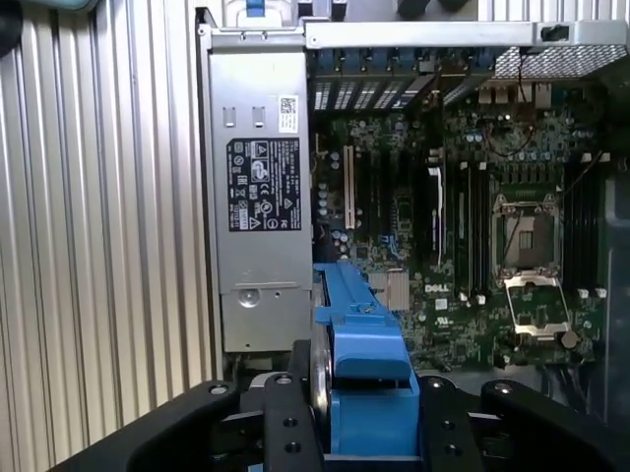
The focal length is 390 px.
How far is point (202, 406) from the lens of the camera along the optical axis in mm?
97

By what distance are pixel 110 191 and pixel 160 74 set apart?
0.456 feet

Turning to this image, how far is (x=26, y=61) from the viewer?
1.356 feet

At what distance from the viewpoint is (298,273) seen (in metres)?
0.273

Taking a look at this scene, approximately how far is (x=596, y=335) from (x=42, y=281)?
62.5cm

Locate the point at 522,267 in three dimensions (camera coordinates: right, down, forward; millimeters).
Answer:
(227, 30, 426)

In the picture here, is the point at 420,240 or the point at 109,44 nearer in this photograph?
the point at 420,240

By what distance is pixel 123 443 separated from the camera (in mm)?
82

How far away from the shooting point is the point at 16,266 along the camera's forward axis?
0.425 meters

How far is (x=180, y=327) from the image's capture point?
438 mm

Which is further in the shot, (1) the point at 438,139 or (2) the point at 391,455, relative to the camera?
(1) the point at 438,139

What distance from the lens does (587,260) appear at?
0.426 m

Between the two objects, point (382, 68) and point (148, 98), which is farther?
point (148, 98)

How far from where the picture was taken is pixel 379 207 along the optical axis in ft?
1.361

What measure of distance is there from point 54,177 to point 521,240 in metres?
0.516

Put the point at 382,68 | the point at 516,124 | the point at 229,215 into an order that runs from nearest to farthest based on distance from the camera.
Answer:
the point at 229,215, the point at 382,68, the point at 516,124

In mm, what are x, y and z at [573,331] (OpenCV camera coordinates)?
(290, 103, 433)

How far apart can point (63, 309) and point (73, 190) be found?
5.24 inches

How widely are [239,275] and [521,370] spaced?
361 mm

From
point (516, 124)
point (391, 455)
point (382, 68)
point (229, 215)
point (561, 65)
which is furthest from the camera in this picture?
point (516, 124)

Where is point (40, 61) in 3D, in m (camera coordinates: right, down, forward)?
(-0.295, -0.193, 0.414)

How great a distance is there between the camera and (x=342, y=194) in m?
0.410

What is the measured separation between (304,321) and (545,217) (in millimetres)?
309
